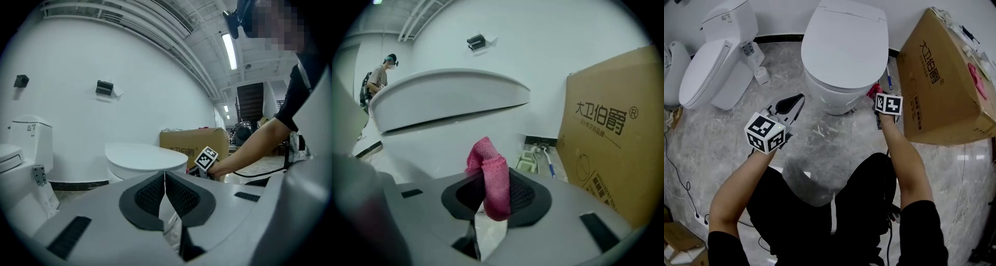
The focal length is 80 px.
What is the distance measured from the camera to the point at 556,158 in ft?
1.861

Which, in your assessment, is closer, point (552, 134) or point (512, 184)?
point (512, 184)

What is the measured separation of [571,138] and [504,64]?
2.561 feet

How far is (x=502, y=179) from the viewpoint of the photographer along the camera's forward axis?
87 mm

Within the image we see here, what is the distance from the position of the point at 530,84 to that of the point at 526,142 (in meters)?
0.564

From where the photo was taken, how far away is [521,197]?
69 mm

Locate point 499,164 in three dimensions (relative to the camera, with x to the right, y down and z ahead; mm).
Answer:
(1, 37, 86)

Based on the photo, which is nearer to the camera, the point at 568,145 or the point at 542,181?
the point at 542,181

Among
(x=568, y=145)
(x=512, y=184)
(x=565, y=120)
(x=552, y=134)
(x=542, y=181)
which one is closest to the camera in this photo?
(x=542, y=181)

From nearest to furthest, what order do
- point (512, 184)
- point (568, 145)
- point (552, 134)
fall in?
point (512, 184) < point (568, 145) < point (552, 134)

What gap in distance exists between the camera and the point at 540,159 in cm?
58.3

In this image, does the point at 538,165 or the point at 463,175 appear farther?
the point at 538,165

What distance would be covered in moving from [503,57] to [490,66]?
5.80 inches

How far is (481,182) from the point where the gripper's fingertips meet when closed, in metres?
0.027

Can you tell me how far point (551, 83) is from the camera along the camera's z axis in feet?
1.668

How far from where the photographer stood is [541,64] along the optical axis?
1.543 feet

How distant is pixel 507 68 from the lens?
57.7 centimetres

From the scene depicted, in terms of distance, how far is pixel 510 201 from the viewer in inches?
3.47

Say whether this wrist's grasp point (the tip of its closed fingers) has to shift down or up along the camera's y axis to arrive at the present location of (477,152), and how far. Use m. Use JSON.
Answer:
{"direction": "up", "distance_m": 0.027}

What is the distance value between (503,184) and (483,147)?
0.054m

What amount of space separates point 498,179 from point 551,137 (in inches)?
31.00

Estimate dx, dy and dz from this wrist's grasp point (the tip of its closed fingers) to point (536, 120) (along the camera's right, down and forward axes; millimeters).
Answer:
(351, -146, 572)

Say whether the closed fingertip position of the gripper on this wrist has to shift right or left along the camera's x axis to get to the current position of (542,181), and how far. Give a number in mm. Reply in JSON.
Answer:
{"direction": "right", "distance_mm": 52}

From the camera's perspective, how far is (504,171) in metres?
0.088

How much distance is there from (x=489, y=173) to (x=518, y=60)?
0.792 m

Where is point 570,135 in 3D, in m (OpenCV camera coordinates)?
(0.505, 0.031, 0.446)

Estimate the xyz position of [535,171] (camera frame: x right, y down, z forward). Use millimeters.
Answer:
(244, 271, 465)
